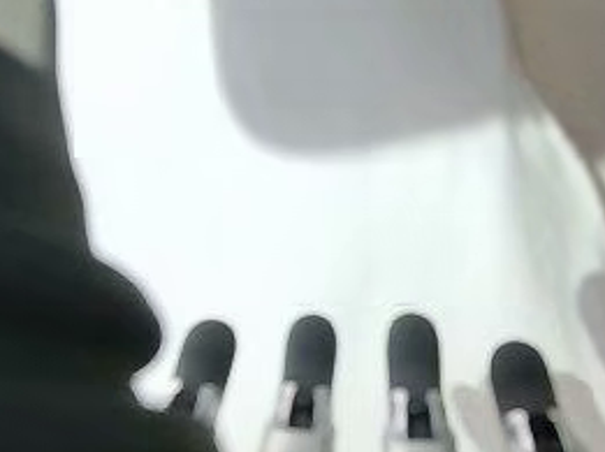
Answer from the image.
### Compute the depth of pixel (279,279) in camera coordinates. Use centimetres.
approximately 32.1 cm

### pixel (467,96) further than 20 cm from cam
yep

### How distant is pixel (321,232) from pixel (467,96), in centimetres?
approximately 8.6 cm

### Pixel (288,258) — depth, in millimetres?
approximately 321 mm

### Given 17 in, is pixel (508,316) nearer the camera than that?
yep

